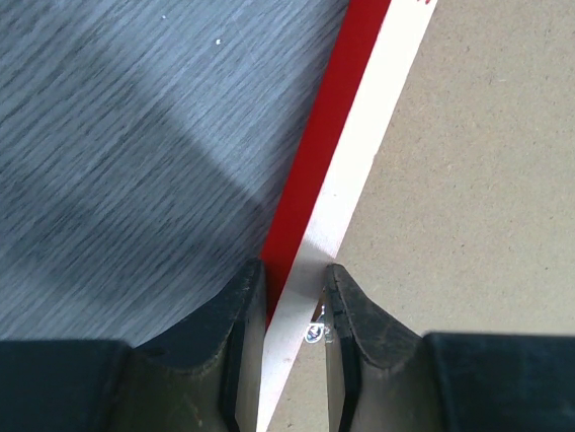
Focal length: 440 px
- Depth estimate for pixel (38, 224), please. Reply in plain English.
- Pixel (38, 224) appears at a camera distance of 11.9cm.
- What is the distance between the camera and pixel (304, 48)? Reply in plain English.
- Pixel (304, 48) has a depth from the camera of 13.1cm.
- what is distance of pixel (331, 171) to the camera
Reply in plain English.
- From the lens, pixel (331, 171) is about 13.1cm away.
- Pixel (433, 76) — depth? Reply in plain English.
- The estimated depth of pixel (433, 76) from the camera is 14.7cm.
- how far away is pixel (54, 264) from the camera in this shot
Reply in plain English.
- Along the camera's viewing axis, pixel (54, 264) is 12.5cm out.
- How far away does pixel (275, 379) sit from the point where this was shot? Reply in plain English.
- From the viewpoint of this photo, pixel (275, 379) is 15.2cm away.
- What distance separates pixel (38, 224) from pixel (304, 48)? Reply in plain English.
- The segment joining pixel (38, 224) and pixel (304, 48) has a length of 9.0cm.
